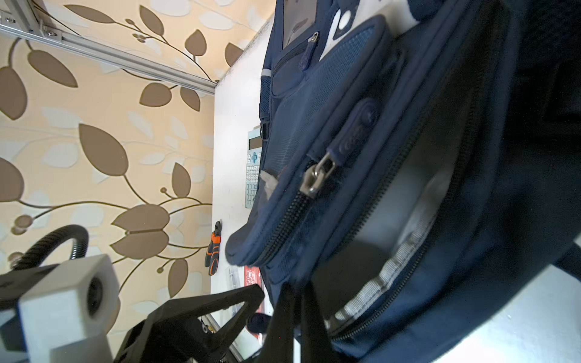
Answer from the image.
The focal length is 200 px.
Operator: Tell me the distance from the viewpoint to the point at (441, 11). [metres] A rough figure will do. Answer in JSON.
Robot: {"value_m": 0.08}
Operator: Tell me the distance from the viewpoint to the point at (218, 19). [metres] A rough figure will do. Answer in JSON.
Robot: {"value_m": 0.48}
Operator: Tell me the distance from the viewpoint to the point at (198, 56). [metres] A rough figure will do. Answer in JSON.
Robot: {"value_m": 0.61}
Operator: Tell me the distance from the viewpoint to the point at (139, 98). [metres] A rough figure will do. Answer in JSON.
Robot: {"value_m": 0.63}
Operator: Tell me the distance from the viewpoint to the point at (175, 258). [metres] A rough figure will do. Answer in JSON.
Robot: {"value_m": 0.67}
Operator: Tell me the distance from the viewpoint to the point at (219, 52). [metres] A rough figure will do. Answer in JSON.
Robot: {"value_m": 0.59}
